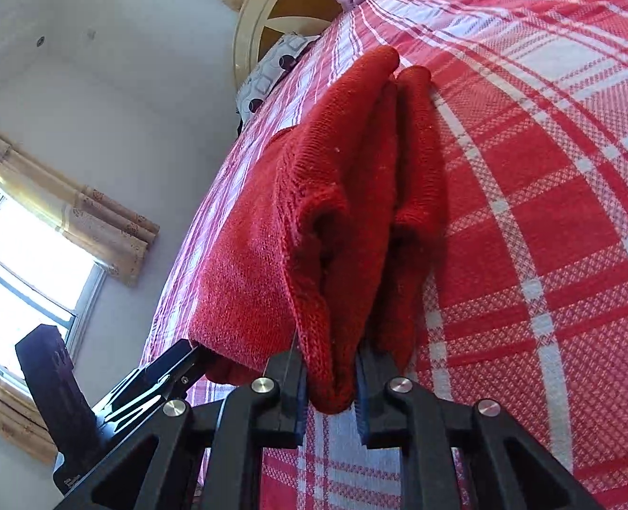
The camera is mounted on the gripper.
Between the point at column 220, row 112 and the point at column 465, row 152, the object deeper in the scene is the point at column 220, row 112.
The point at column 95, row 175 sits 4.8 feet from the camera.
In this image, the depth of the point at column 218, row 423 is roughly 0.2 feet.
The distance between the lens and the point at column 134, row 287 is 4.8 feet.
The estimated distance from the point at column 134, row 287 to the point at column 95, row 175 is 2.6 feet.
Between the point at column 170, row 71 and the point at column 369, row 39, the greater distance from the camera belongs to the point at column 170, row 71.
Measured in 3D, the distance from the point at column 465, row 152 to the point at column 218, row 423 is 0.5 feet.
